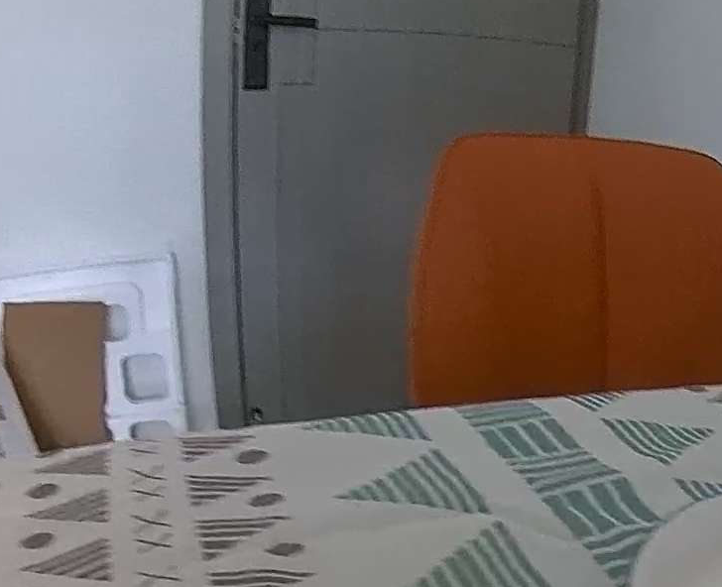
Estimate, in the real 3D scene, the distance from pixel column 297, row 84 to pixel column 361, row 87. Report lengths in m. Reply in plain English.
It comes to 0.14 metres.

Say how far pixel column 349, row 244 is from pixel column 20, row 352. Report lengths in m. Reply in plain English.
Just about 0.77 metres.

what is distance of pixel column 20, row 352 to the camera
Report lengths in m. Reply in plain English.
That's 1.50 metres.

